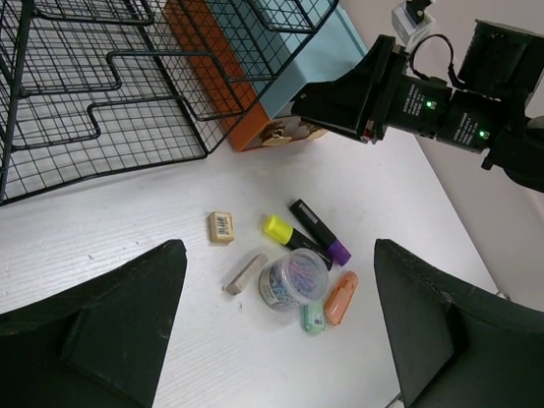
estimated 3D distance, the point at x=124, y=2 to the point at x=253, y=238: 339 mm
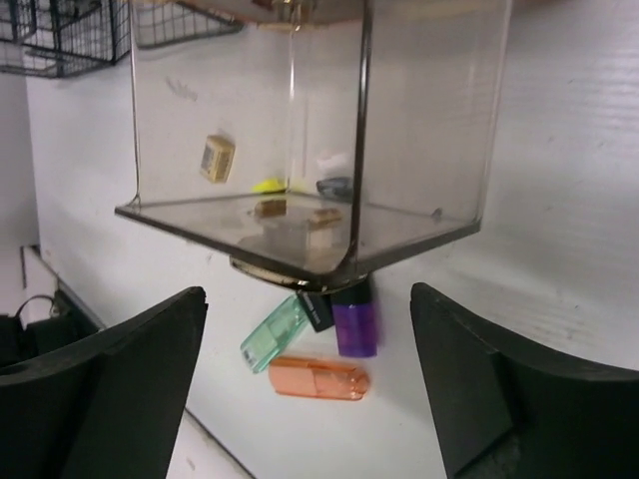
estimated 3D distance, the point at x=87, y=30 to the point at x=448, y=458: 548 mm
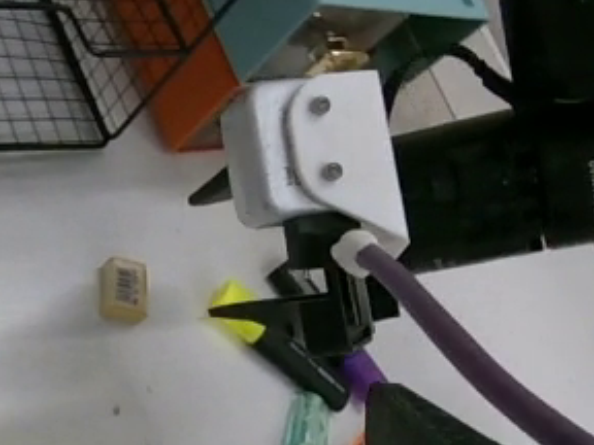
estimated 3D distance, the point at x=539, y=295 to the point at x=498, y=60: 279 mm
